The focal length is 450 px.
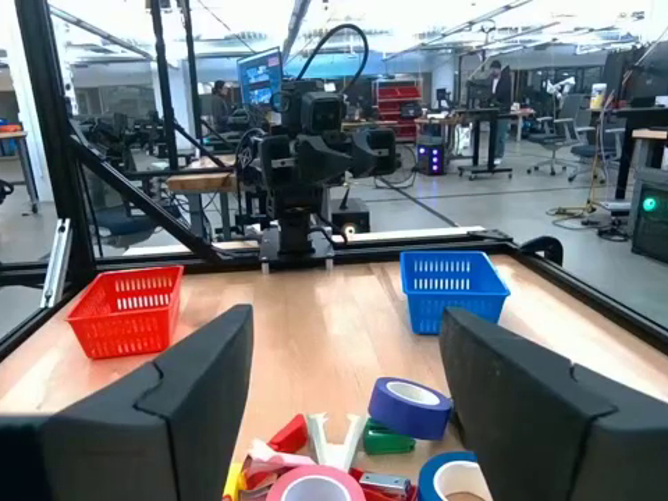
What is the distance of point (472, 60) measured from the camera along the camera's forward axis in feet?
16.780

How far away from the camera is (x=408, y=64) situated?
16.669ft

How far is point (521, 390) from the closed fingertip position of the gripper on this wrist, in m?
0.043

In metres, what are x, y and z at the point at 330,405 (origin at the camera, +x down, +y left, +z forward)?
(0.138, 0.003, 0.403)

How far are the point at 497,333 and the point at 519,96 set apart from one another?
5.802 meters

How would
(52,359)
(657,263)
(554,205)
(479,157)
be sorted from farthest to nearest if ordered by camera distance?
(479,157)
(554,205)
(657,263)
(52,359)

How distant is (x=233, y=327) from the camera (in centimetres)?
8.9

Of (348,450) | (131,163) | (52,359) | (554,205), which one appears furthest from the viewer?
(554,205)

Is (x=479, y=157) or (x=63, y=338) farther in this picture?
(x=479, y=157)

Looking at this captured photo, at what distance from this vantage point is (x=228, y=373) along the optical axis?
82 mm

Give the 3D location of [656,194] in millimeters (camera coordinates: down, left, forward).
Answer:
(-393, -2246, 3259)

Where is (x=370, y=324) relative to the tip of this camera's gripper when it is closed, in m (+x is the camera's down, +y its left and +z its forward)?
(0.072, -0.040, 0.445)

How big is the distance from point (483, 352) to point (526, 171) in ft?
21.525

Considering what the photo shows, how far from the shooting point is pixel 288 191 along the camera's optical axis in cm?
72.1

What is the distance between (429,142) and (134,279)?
17.368 ft

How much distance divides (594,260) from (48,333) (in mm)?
3503

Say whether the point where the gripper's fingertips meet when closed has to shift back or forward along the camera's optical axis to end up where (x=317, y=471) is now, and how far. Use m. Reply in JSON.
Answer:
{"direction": "forward", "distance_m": 0.190}

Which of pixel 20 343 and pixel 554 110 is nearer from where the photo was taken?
pixel 20 343

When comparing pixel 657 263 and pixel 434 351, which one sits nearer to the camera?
pixel 434 351

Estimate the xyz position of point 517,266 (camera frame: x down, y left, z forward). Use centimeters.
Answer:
(2.6, -29.0, 73.4)

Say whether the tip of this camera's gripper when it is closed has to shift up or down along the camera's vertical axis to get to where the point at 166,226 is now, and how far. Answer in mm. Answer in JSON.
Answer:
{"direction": "up", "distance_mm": 58}

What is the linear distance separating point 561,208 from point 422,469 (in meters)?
4.885

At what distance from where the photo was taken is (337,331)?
0.540 metres

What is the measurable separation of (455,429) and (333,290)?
32.4 centimetres

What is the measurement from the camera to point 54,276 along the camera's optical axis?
0.656 meters

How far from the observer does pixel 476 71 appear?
500.8cm

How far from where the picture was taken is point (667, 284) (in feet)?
9.264
